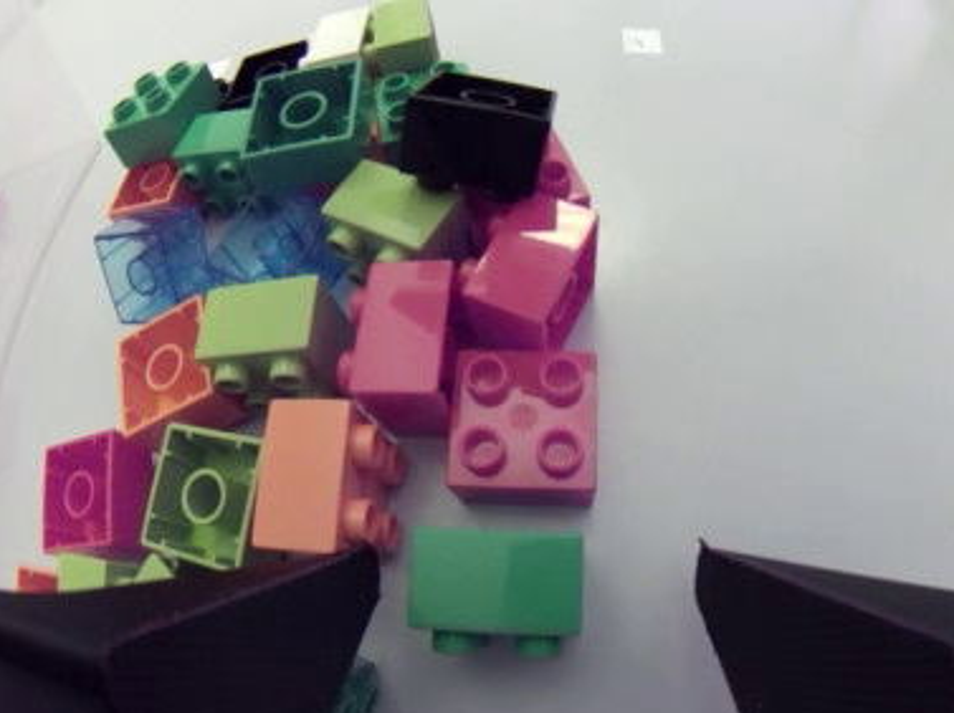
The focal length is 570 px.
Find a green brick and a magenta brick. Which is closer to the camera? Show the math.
Green brick: pixel (494, 580), depth ≈ 9.9 cm
Magenta brick: pixel (522, 441), depth ≈ 12.1 cm
Comparison: 9.9 < 12.1
Answer: green brick
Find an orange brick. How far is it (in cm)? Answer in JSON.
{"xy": [332, 469], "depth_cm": 10.8}
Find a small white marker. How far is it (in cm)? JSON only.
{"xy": [641, 39], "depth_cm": 19.0}
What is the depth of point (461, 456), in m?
0.116
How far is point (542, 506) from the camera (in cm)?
13.4
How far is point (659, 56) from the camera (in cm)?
18.6
